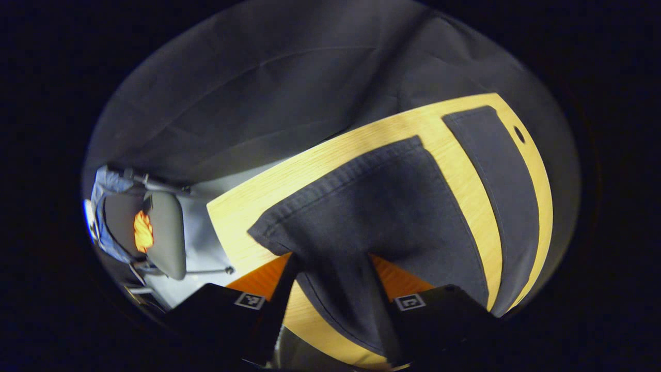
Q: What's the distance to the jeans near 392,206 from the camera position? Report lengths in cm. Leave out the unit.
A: 15
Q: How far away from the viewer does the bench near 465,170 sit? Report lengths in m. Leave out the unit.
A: 0.16
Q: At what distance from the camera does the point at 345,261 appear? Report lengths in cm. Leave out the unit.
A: 14
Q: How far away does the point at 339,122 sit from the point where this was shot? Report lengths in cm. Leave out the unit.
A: 75
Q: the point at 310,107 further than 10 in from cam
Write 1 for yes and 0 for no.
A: 1
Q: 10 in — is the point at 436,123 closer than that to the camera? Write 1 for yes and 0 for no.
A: 1
